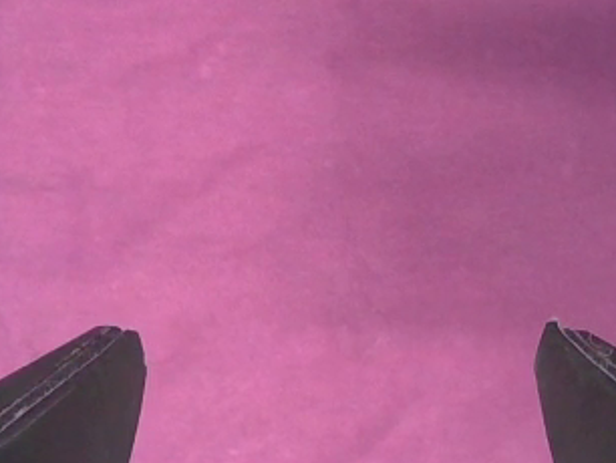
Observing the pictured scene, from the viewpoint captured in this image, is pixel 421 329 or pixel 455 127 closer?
pixel 455 127

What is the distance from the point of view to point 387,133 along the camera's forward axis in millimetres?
219

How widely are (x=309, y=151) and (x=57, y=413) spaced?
0.132 meters

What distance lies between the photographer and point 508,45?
200 millimetres

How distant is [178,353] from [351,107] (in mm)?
109

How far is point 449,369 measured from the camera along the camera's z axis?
0.248 meters

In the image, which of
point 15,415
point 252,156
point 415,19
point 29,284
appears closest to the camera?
point 15,415

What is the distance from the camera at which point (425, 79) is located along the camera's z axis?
20.9 cm

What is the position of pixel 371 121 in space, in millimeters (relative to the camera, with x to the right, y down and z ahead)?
(18, -30, 218)

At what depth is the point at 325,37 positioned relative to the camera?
21.1 cm

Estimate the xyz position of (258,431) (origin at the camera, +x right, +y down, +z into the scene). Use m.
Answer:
(-0.017, 0.071, 0.280)

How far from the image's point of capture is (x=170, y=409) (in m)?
0.286

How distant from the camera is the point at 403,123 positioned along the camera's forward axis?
0.216 meters

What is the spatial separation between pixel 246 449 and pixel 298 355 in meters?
0.049

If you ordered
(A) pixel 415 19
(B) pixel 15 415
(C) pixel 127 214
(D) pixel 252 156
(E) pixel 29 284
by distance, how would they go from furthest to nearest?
(E) pixel 29 284 → (C) pixel 127 214 → (D) pixel 252 156 → (A) pixel 415 19 → (B) pixel 15 415

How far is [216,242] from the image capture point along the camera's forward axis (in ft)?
0.817

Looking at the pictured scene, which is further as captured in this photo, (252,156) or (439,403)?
(439,403)

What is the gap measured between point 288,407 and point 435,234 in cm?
8.5

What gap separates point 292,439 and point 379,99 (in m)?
0.128

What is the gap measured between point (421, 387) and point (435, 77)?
102mm

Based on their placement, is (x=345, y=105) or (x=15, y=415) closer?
(x=15, y=415)

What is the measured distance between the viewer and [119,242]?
25.9 cm

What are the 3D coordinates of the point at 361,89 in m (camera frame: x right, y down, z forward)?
(0.015, -0.038, 0.215)
